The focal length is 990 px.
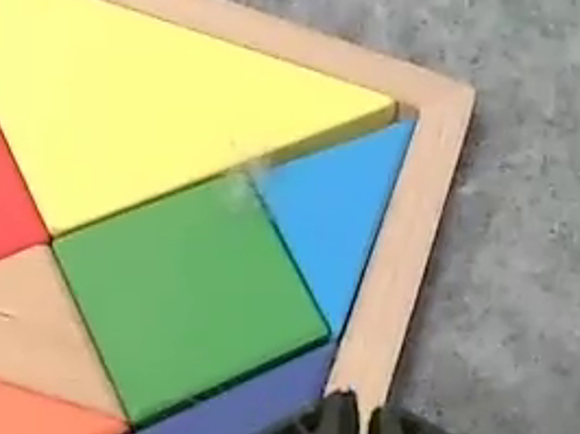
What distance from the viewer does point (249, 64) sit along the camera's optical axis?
19.8 cm

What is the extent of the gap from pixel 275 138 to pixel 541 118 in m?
0.055

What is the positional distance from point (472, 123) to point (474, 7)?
29 mm

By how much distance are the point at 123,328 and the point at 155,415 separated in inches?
0.66

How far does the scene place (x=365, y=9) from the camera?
0.211 meters

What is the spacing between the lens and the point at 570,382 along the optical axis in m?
0.176

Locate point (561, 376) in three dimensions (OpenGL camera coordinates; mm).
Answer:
(50, -29, -177)

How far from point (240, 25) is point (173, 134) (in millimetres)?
28

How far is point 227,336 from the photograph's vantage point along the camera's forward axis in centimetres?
17.6

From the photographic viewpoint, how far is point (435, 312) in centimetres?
18.2

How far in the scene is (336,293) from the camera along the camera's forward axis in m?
0.180

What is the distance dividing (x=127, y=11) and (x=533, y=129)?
8.4cm

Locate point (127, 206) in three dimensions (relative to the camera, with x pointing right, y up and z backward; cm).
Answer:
(-2.9, 0.2, -18.5)

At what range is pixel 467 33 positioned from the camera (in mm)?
209

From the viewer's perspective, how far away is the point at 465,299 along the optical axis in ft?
0.600

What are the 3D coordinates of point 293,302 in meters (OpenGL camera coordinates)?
(0.001, -0.015, -0.179)

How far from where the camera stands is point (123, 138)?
190 mm

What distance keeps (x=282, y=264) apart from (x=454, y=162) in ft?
0.127
